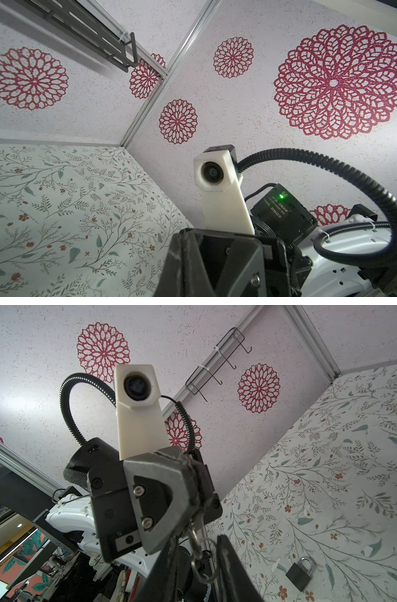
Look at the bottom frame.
Input: what is distance of the surface at (197, 399) to the camera
Output: 62.0 cm
Input: what is distance of the key at (195, 528) to the camera
Output: 8.7 cm
Input: Next: the surface at (237, 523) or the surface at (324, 559), which is closer to the camera?
Output: The surface at (324, 559)
Input: Which of the surface at (234, 350) and the surface at (337, 533) is the camera farther from?
Output: The surface at (234, 350)
